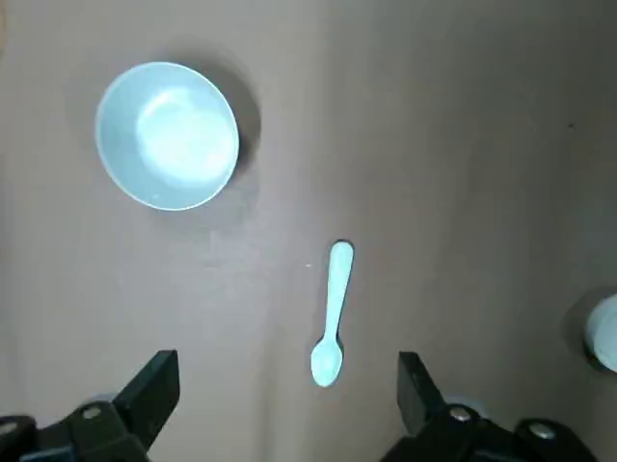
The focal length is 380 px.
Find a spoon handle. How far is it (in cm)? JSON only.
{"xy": [341, 252], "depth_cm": 37.3}
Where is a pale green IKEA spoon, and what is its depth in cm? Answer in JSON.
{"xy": [326, 356], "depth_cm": 40.0}
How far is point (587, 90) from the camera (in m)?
0.331
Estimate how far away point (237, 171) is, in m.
0.362
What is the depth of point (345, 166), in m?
0.356
